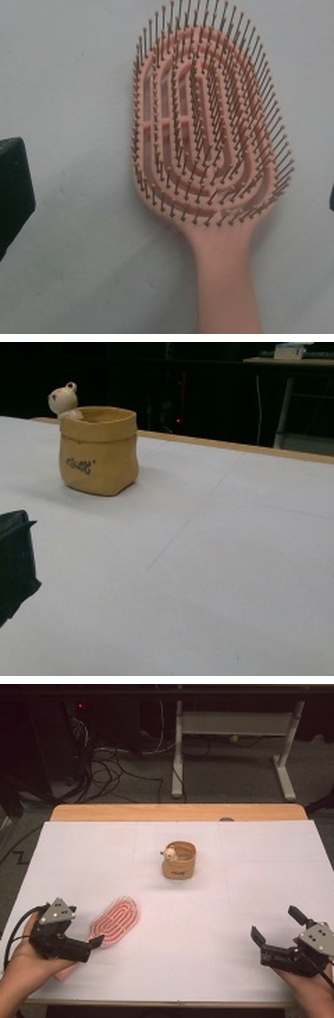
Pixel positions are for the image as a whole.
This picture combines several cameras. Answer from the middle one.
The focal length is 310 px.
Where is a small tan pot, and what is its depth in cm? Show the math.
Position in the image: (98, 450)
Opposite edges: (59, 445), (137, 431)
Size in pixels = sqrt((137 - 59)^2 + (445 - 431)^2) = 79 px
Actual size: about 8.0 cm
Depth = focal length * actual size / size in pixels = 310 * 8.0 / 79 = 31.4 cm
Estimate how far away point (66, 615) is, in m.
0.186
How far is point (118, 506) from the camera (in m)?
0.304
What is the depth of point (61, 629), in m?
0.177
